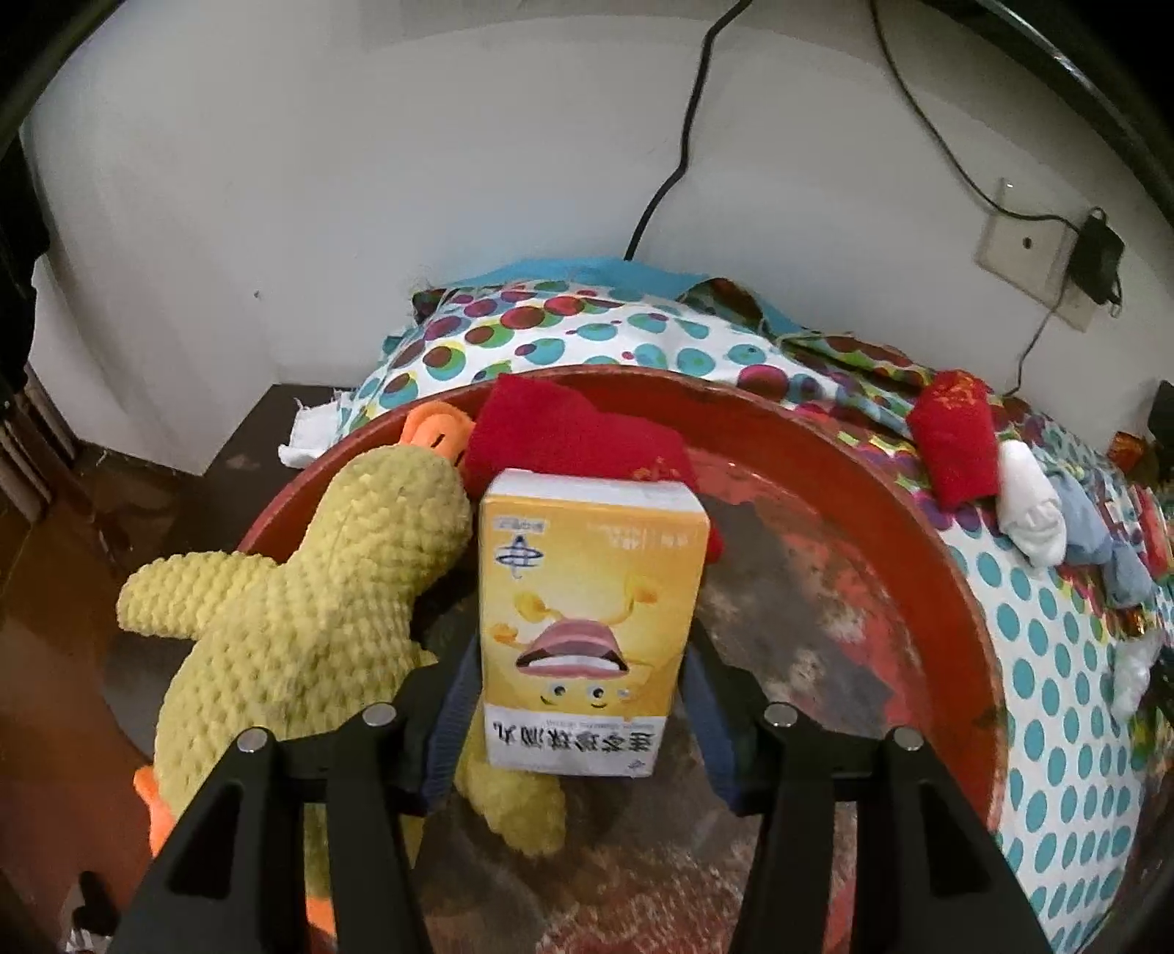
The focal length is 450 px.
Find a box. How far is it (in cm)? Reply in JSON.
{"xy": [588, 568], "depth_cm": 9.9}
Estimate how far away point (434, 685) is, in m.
0.09
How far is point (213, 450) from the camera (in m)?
0.74
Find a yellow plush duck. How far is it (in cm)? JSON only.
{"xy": [299, 643], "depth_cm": 10.0}
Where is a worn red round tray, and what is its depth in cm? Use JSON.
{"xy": [833, 591], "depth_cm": 18.2}
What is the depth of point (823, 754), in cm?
6.0
